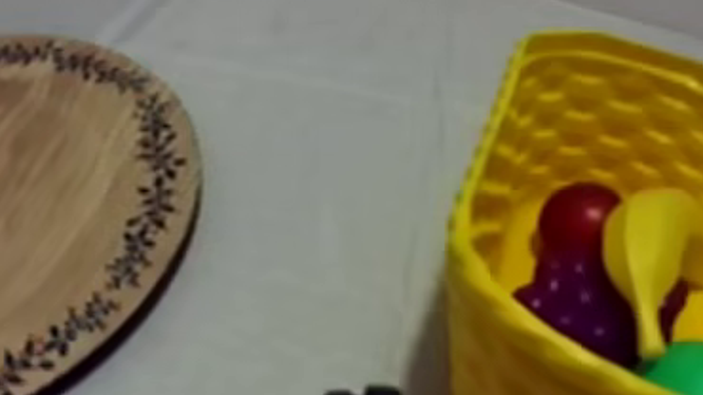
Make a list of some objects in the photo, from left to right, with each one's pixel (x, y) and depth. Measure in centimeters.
- red toy apple: [572, 219]; 35.2 cm
- purple toy grapes: [574, 295]; 30.6 cm

